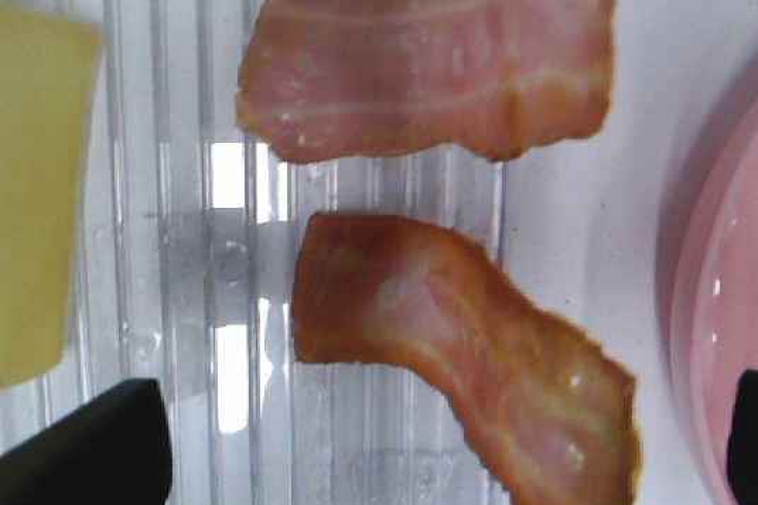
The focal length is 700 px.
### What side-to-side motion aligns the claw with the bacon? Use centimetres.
Roughly 0.5 cm to the right for the bacon.

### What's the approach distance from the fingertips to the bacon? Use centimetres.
That'd be 4.0 cm.

